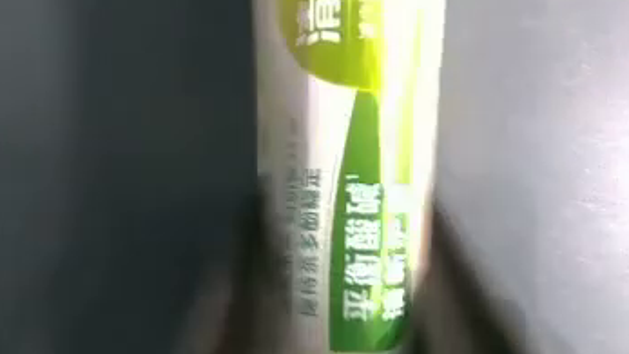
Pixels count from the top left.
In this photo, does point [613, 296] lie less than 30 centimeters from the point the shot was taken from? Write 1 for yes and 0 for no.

1

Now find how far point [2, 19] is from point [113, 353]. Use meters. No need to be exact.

Roughly 0.09 meters.

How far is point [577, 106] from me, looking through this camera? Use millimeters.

Roughly 131 millimeters.

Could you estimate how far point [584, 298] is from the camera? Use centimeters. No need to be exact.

Roughly 13 centimeters.

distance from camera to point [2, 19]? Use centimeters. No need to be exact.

Roughly 16 centimeters.

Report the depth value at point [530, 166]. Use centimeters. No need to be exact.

Roughly 13 centimeters.

